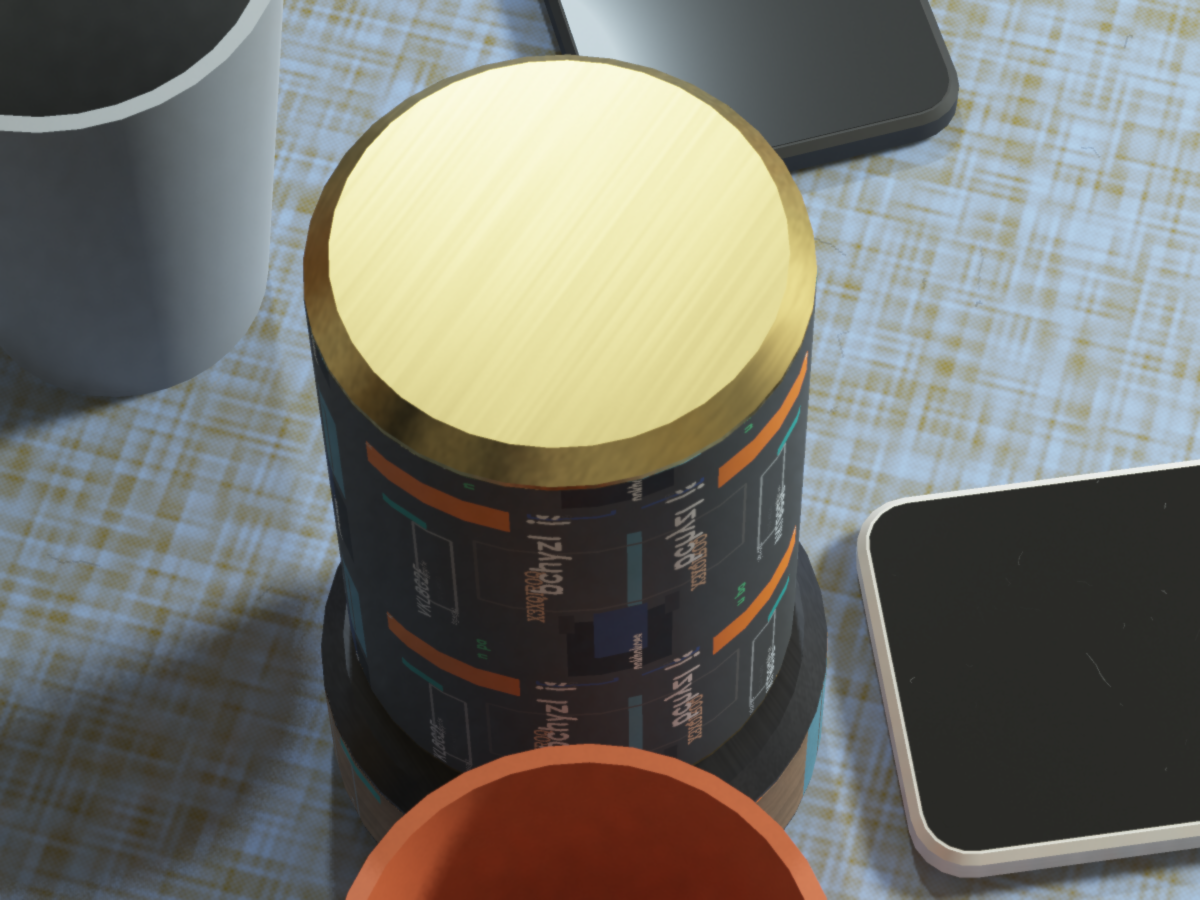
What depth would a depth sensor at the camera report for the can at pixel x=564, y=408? Maybe 54.4 cm.
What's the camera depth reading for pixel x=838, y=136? Its depth is about 73.4 cm.
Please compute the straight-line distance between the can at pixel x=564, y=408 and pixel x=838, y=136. Somewhere around 20.3 cm.
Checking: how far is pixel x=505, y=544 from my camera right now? About 55.9 cm.
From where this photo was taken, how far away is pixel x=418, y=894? Looks like 58.0 cm.
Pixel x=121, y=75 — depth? About 72.0 cm from the camera.
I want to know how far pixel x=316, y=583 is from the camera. The depth is 69.6 cm.
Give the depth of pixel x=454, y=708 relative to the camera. About 61.3 cm.
